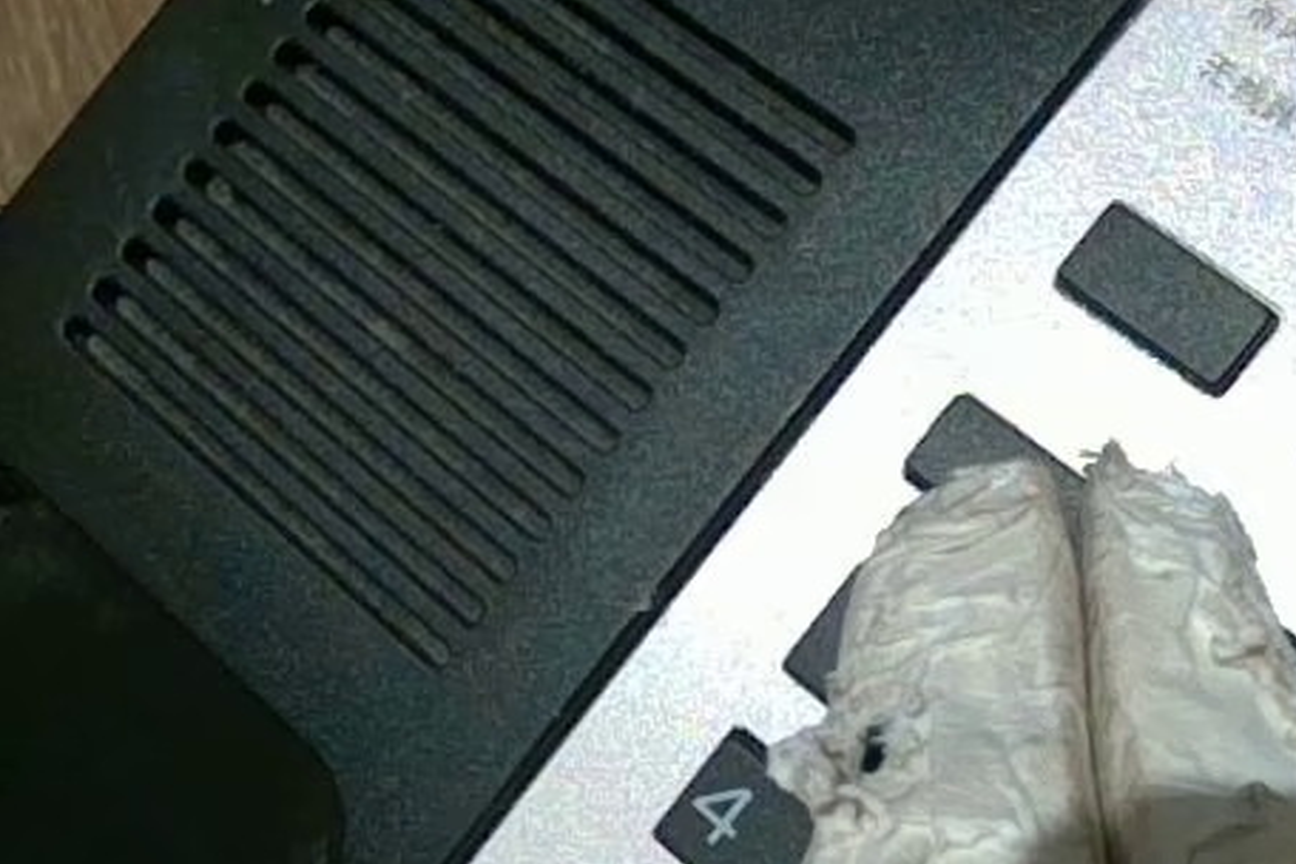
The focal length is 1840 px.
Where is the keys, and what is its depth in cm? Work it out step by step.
Pixel: (1158, 294)
Endpoints: (1081, 240), (1251, 359)
Span in the image = √((1251 - 1081)² + (359 - 240)²) = 208 px
True span ≈ 1.5 cm
Distance = focal length · true span / span in the image = 1840 · 1.5 / 208 = 13.3 cm
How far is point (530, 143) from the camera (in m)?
0.15
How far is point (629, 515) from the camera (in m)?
0.14
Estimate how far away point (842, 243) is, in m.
0.14
